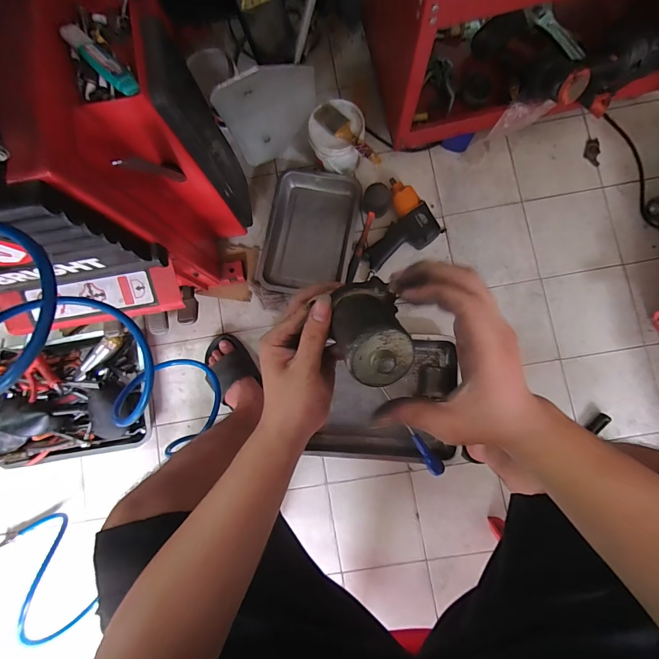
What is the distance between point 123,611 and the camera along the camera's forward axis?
0.267m

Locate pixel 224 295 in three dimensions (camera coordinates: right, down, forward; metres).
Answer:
(-0.272, -0.088, 0.877)

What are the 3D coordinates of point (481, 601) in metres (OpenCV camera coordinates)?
(0.159, 0.285, 0.355)

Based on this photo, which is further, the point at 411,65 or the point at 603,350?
the point at 603,350

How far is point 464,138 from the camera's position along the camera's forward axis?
840 mm

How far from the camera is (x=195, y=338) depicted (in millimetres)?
892

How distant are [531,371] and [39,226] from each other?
958 mm

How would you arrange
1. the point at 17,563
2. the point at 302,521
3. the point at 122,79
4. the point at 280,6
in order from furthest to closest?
1. the point at 17,563
2. the point at 302,521
3. the point at 280,6
4. the point at 122,79

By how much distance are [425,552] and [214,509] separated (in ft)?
2.365

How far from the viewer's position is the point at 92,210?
0.433m

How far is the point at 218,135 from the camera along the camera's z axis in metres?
0.632

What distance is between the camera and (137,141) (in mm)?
473

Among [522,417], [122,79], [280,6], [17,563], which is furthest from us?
[17,563]

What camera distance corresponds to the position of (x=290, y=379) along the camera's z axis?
0.281 m

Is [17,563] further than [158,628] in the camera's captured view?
Yes

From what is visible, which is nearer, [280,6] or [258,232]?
[280,6]

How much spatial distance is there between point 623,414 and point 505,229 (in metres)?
0.527

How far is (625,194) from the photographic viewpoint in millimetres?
864

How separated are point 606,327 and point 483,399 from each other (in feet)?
2.718

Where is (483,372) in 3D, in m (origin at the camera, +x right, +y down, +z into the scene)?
(0.101, 0.028, 0.224)

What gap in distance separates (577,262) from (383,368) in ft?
2.842

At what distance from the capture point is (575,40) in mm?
787

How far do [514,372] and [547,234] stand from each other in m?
0.807
